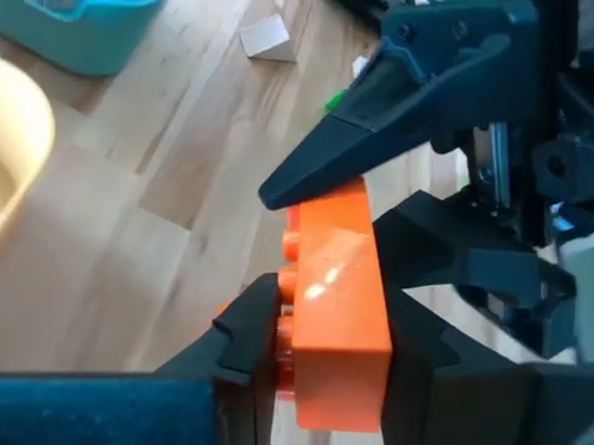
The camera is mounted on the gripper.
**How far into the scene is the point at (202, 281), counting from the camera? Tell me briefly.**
The depth is 253 millimeters.

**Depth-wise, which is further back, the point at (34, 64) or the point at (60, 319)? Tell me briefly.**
The point at (34, 64), by depth.

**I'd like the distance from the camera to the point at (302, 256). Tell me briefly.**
That's 97 millimeters.

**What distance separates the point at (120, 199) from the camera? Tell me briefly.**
It's roughly 246 millimeters from the lens.

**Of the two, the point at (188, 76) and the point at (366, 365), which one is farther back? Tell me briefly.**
My answer is the point at (188, 76).

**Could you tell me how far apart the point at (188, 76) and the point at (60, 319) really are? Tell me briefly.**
~204 millimeters

